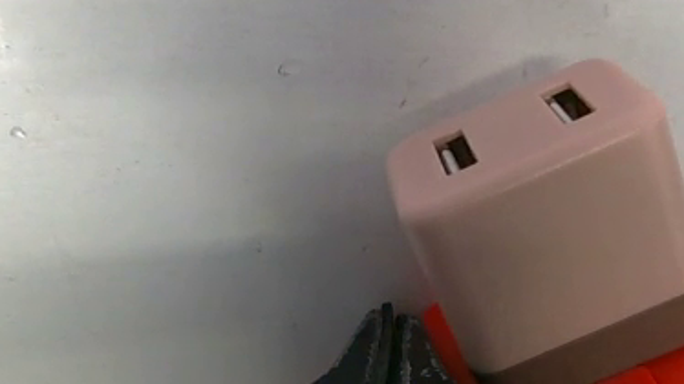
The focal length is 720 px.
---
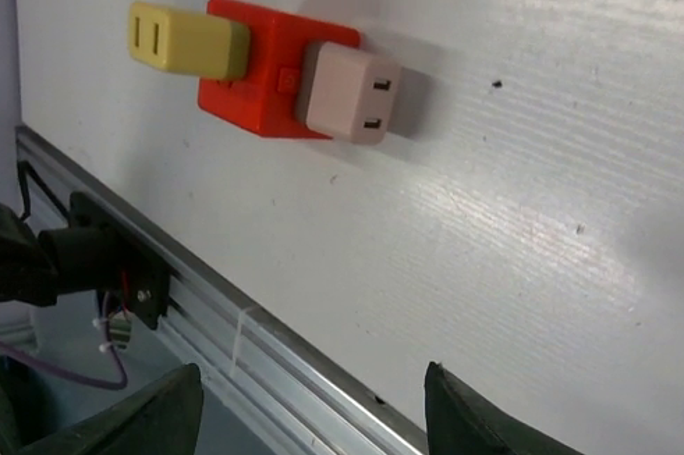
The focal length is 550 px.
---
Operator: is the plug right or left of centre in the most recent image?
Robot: left
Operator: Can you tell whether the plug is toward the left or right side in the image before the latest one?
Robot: right
